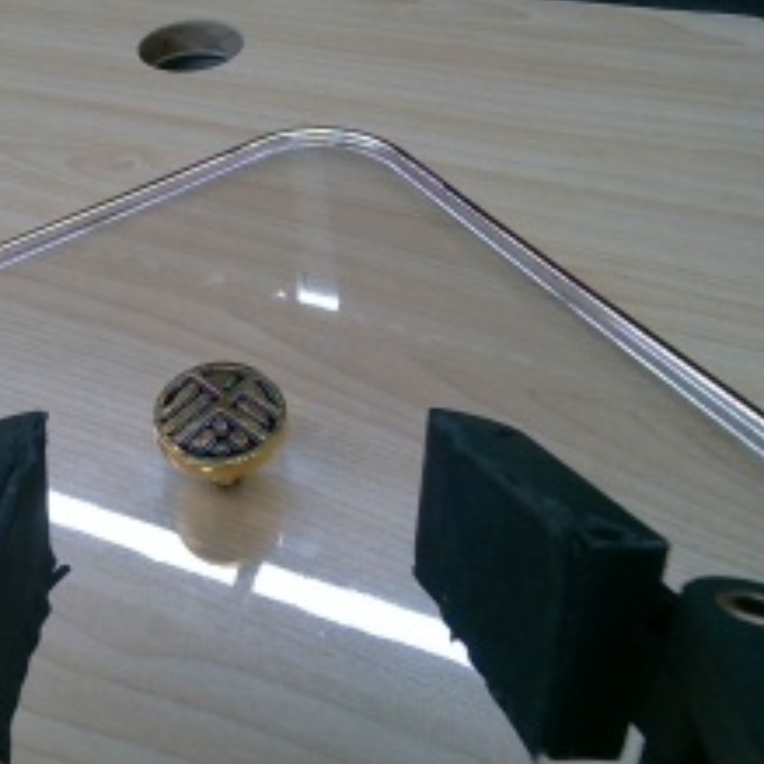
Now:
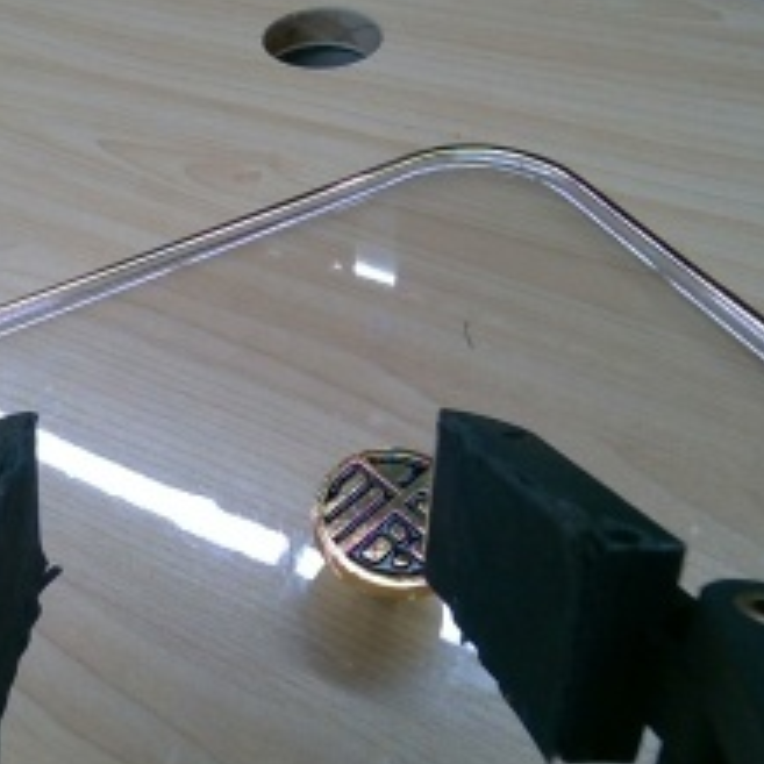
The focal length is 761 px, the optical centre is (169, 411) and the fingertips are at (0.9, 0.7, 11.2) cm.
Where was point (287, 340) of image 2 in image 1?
[151, 296]
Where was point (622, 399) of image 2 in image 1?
[430, 325]
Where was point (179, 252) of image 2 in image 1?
[58, 231]
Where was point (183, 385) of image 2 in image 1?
[60, 339]
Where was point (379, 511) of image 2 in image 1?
[206, 410]
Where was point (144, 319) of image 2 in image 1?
[28, 287]
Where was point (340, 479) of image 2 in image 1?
[175, 389]
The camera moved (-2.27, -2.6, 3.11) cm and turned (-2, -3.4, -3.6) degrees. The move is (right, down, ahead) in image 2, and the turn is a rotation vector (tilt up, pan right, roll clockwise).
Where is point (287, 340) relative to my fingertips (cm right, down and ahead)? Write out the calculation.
Match in image 1: (151, 296)
Lens distortion: small
Without the rotation = (151, 296) rotated by (2, 3.4, 3.6) degrees = (204, 269)
Shift in x = 204 - 287 = -83 px
Pixels from centre = 204 - 169 = 35 px
Depth = (focal length × move right - pixels from centre × move ahead) / shift = (761 × (-2.27) - 35 × 3.11) / (-83) = (-1727.47 - 108.85) / (-83) = -1836.32 / (-83) = 22.1 cm
Right of the camera = (x - centre x) × depth / focal length = (287 - 169) × 22.1 / 761 = 3.4 cm
Down from the camera = (y - centre y) × depth / focal length = (340 - 411) × 22.1 / 761 = -2.1 cm
From the fingertips = (right, down, depth) - fingertips = (3.4, -2.1, 22.1) - (0.9, 0.7, 11.2) = (2.5, -2.8, 10.9) cm
Is that point where the fingertips would close? no
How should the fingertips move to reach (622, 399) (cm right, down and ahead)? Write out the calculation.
Match in image 1: (430, 325)
Lens distortion: small
Without the rotation = (430, 325) rotated by (2, 3.4, 3.6) degrees = (489, 314)
Shift in x = 489 - 622 = -133 px
Pixels from centre = 489 - 169 = 320 px
Depth = (focal length × move right - pixels from centre × move ahead) / shift = (761 × (-2.27) - 320 × 3.11) / (-133) = (-1727.47 - 995.2) / (-133) = -2722.67 / (-133) = 20.5 cm
Right of the camera = (x - centre x) × depth / focal length = (622 - 169) × 20.5 / 761 = 12.2 cm
Down from the camera = (y - centre y) × depth / focal length = (399 - 411) × 20.5 / 761 = -0.3 cm
From the fingertips = (right, down, depth) - fingertips = (12.2, -0.3, 20.5) - (0.9, 0.7, 11.2) = (11.3, -1.0, 9.3) cm
Is that point where the fingertips would close? no
